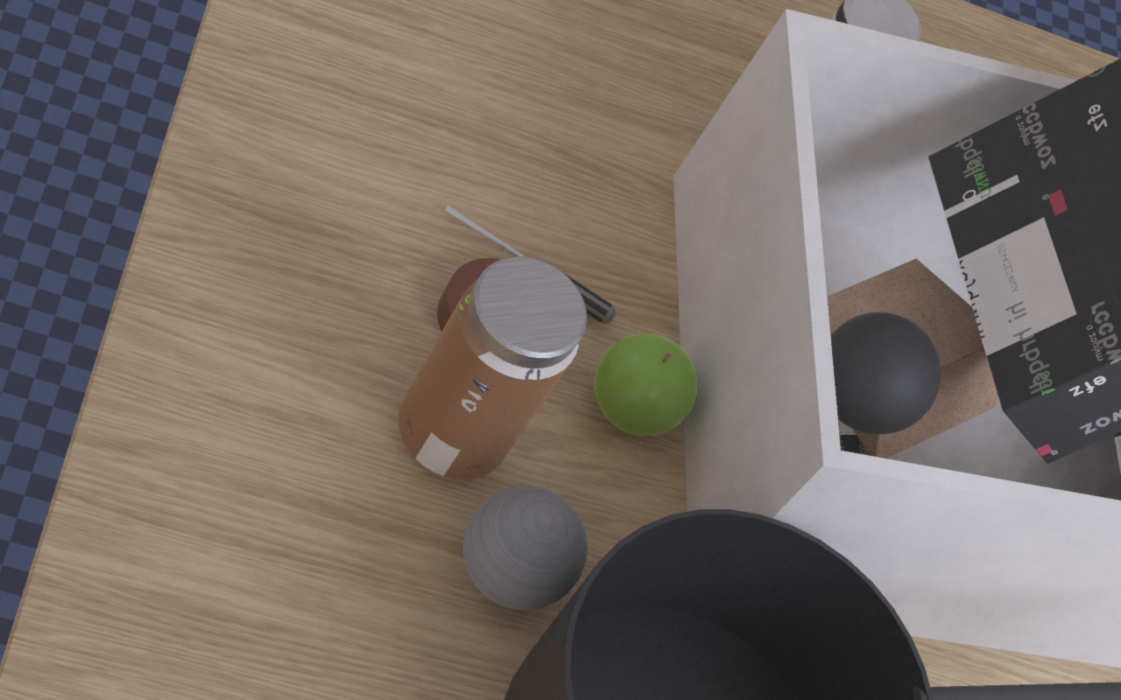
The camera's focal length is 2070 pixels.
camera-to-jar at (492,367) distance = 105.8 centimeters.
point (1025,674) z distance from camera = 122.4 centimeters.
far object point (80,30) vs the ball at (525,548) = Point (80,30).
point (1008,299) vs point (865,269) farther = Point (865,269).
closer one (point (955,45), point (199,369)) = Point (199,369).
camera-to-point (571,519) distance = 109.6 centimeters.
